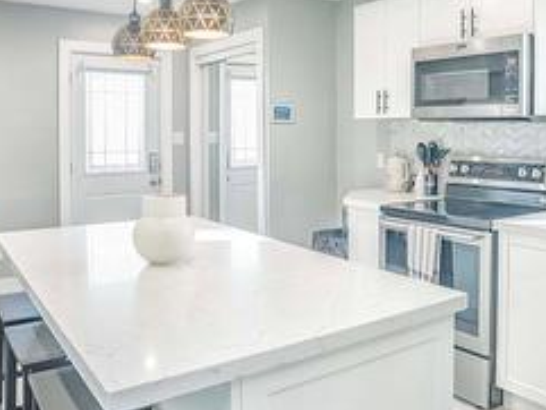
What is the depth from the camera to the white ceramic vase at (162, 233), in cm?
211.9
